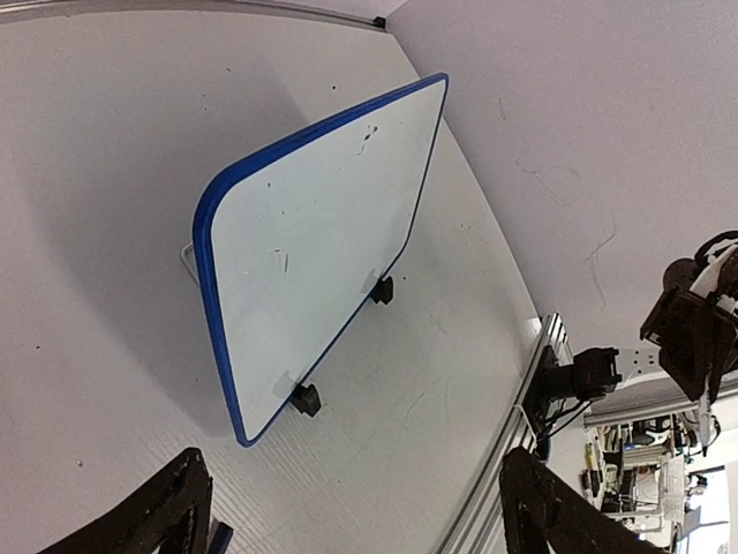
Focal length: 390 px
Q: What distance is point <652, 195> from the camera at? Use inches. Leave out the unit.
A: 23.1
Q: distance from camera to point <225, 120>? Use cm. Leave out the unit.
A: 36.3
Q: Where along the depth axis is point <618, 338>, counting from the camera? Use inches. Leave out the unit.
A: 28.4
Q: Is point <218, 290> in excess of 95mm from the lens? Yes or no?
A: yes
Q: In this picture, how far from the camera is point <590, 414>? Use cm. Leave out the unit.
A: 81.2
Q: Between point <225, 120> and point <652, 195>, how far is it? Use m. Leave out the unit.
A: 0.722
